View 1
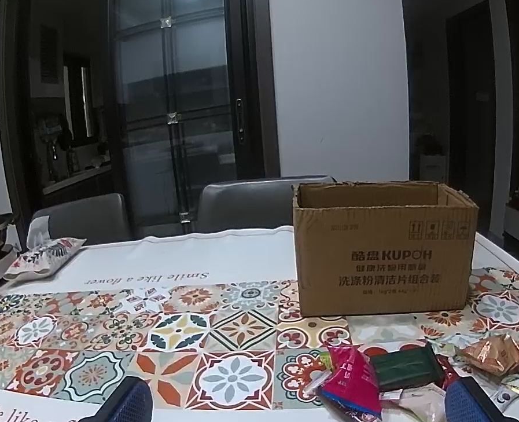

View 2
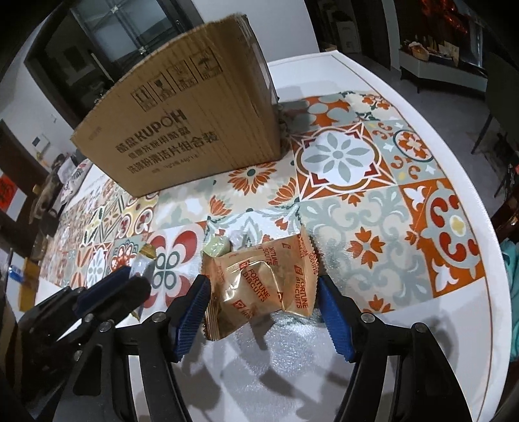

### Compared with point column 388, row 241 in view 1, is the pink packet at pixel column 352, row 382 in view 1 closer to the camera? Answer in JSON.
{"estimate": true}

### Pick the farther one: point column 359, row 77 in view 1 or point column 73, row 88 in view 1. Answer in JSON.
{"estimate": "point column 73, row 88 in view 1"}

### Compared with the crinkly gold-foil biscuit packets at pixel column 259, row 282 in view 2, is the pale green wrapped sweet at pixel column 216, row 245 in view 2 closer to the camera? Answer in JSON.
{"estimate": false}

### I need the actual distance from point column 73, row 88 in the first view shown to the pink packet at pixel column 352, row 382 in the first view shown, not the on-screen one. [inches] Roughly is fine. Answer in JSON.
{"estimate_in": 159}

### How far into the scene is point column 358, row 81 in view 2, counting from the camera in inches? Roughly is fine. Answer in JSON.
{"estimate_in": 10}

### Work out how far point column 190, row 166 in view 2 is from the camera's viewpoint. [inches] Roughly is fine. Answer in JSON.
{"estimate_in": 8}

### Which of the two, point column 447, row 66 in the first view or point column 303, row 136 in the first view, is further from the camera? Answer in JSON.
{"estimate": "point column 447, row 66 in the first view"}

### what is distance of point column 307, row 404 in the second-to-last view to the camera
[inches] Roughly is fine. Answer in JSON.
{"estimate_in": 12}

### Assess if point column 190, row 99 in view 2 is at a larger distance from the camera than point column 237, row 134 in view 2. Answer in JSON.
{"estimate": false}

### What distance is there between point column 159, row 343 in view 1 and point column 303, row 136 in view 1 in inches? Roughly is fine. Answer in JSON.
{"estimate_in": 50}

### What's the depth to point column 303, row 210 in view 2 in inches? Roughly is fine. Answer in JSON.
{"estimate_in": 6}

